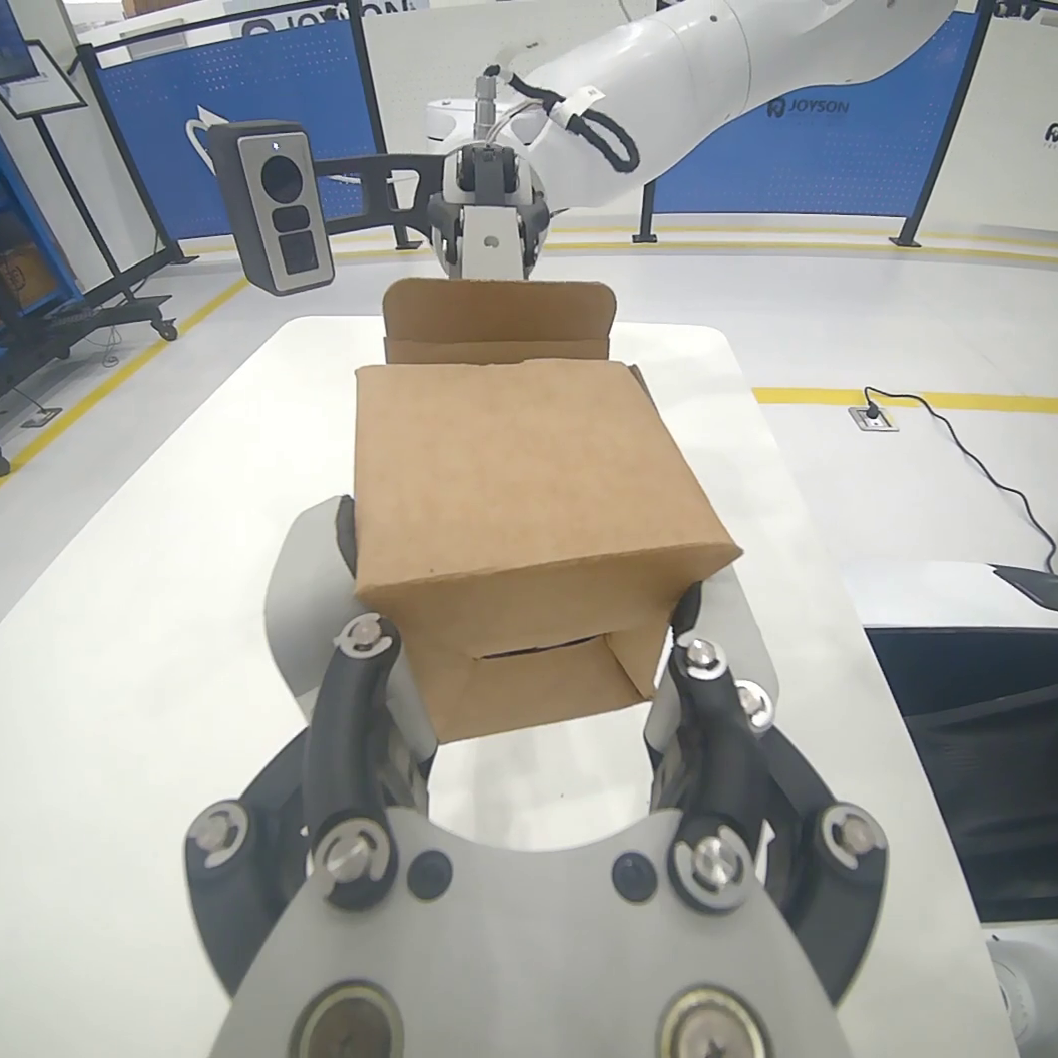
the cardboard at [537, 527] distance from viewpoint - 3.9 in
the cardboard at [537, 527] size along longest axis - 5.9 in
